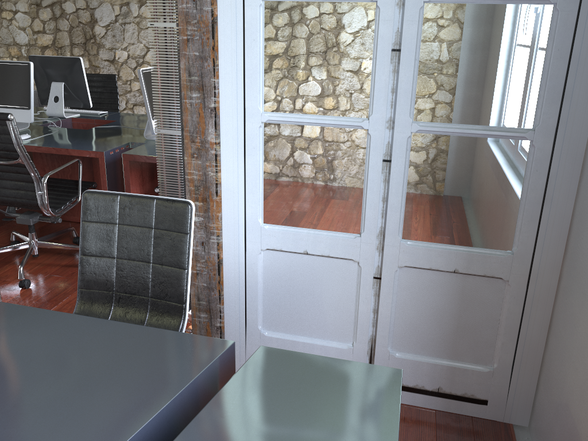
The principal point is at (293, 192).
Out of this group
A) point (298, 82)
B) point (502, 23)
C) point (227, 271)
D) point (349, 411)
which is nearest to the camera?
point (349, 411)

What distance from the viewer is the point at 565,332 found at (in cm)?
171

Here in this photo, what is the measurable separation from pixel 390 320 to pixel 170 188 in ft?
3.38

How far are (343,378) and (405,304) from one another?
807mm

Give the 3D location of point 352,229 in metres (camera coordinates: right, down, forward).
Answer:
(0.23, 0.15, 1.96)

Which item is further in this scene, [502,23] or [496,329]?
[496,329]

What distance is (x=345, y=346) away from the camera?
6.96 feet

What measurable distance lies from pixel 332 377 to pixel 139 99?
457 cm

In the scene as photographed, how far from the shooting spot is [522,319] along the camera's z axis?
6.22ft

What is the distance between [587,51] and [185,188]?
1.50 metres

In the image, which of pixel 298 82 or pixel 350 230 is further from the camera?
pixel 350 230

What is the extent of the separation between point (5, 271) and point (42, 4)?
3.25 m

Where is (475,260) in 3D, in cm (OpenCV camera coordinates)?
(67, 25, 187)

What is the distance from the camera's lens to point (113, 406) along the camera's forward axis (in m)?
1.16

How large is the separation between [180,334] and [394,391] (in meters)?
0.60

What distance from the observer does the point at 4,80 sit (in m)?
3.54

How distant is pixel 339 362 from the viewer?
4.37 feet

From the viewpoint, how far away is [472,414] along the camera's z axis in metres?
2.06

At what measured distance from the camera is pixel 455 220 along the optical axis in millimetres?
1858

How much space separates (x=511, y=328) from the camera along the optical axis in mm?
1914

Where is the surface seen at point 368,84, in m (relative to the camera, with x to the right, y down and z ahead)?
(0.26, -0.38, 1.79)

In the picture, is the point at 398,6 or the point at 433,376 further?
the point at 433,376

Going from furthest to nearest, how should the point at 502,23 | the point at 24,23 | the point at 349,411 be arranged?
the point at 24,23
the point at 502,23
the point at 349,411
